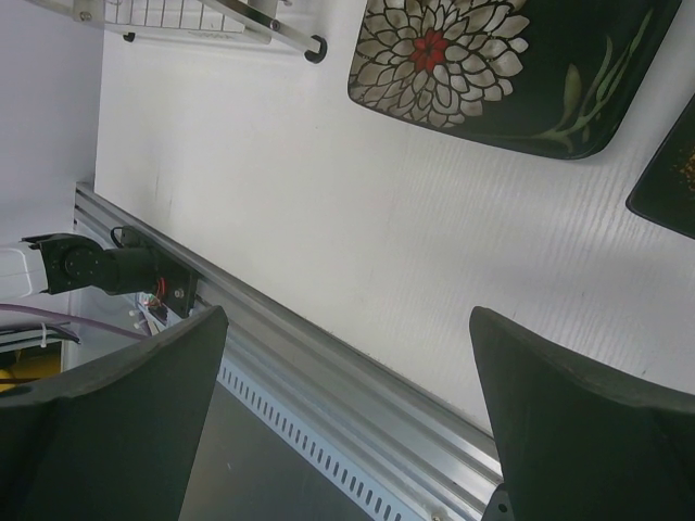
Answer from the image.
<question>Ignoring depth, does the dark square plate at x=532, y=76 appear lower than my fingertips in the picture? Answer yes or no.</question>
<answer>no</answer>
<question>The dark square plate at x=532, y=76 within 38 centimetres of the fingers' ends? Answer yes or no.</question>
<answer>yes</answer>
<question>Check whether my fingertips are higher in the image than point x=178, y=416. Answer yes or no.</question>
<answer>yes</answer>
